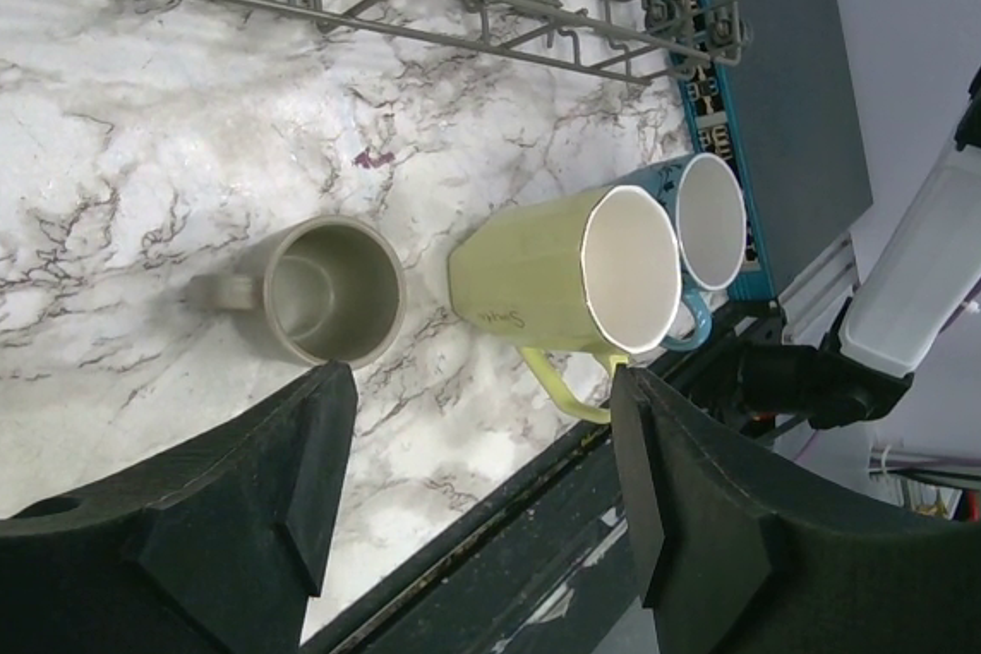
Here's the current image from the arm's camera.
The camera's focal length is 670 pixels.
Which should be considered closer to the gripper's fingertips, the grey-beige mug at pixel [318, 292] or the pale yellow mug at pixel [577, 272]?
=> pale yellow mug
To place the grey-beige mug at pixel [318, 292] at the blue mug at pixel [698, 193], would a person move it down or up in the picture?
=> up
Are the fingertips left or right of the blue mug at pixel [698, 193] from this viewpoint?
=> left
